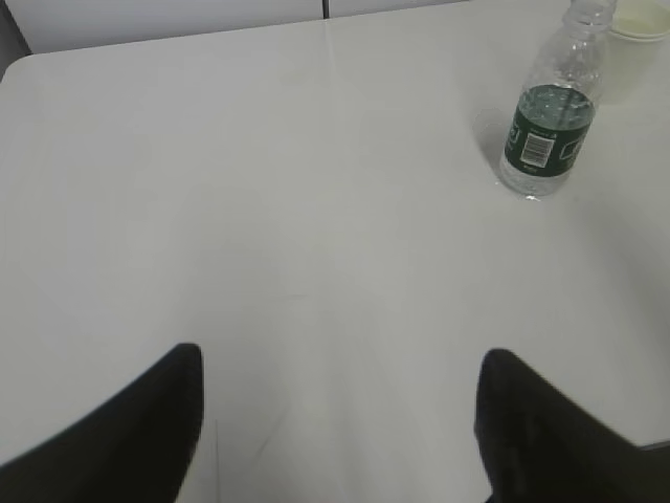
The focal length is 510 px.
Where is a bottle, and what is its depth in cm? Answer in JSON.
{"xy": [552, 110], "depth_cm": 41.1}
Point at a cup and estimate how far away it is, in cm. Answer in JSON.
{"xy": [639, 43], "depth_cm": 51.7}
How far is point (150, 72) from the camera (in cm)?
62.5
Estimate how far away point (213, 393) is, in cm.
36.3
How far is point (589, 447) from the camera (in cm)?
7.9
